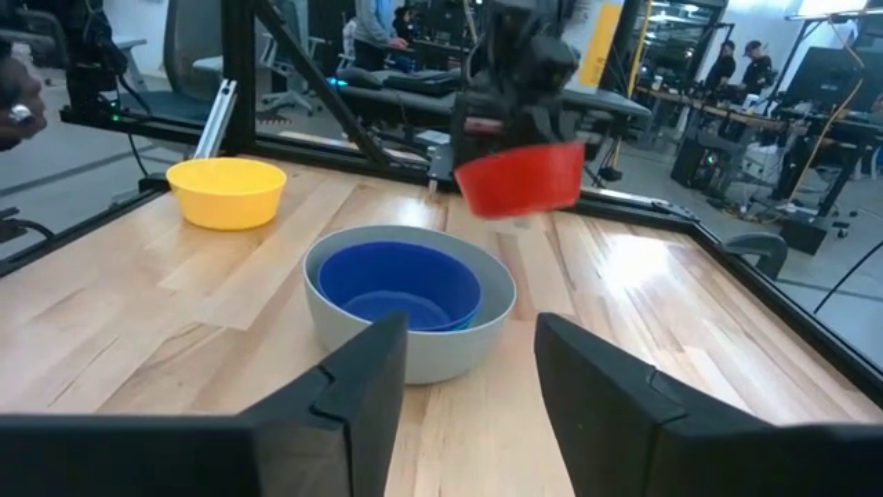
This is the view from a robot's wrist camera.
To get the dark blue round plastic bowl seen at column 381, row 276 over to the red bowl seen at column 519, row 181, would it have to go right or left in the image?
right
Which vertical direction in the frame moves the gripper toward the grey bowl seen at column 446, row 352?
down
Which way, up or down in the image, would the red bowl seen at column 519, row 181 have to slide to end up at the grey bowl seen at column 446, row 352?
down
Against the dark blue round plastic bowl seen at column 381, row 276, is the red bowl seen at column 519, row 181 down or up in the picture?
up
